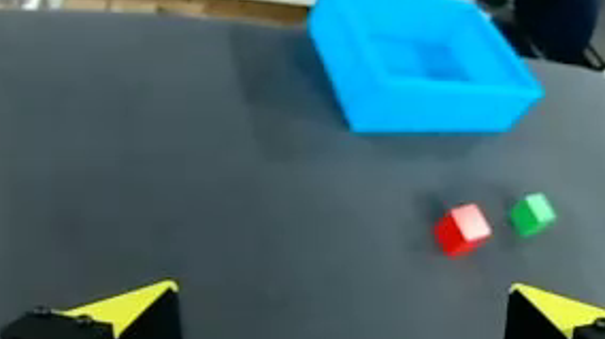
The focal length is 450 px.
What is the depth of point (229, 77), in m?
0.389
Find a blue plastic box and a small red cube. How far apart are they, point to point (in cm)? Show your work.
Blue plastic box: pixel (416, 60), depth ≈ 53.7 cm
Small red cube: pixel (463, 227), depth ≈ 34.6 cm
Offset in the image plane ≈ 16.0 cm
Depth offset = 53.7 - 34.6 = 19.1 cm
Total distance = √(offset in the image plane² + depth offset²) = √(16.0² + 19.1²) = 24.9 cm
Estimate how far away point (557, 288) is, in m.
0.382
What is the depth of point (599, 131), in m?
0.659
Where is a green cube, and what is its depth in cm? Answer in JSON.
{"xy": [533, 212], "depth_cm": 39.8}
